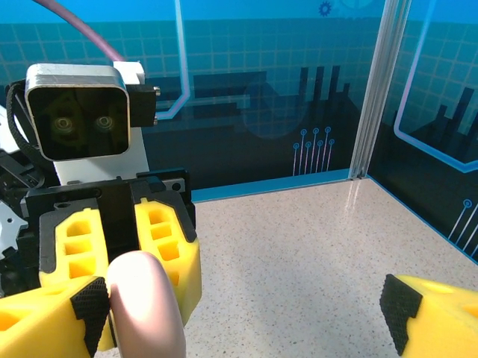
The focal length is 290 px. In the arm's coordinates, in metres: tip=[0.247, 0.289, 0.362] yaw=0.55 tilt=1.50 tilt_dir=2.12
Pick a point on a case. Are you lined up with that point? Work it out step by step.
Case: at (146, 309)
Spot straight below the gripper: below the picture
Gap right in the picture ≈ -0.031 m
Gap up in the picture ≈ -0.005 m (as if seen from straight overhead; perspective puts the point's pixel above the landing spot)
Picture right, in the arm's axes = (cos(yaw), sin(yaw)) = (cos(0.55), sin(0.55)) = (0.853, 0.523)
Picture up, in the arm's axes = (-sin(yaw), cos(yaw)) = (-0.523, 0.853)
Move = gap right × picture right + gap up × picture up = -0.031 × (0.853, 0.523) + (-0.005) × (-0.523, 0.853) = (-0.024, -0.020) m
New position = tip + move = (0.247, 0.289) + (-0.024, -0.020) = (0.223, 0.269) m
Distance to move = √((-0.024)² + (-0.020)²) = 0.031 m
Lined up (within 0.02 m)? 0.031 ≥ 0.02, so no
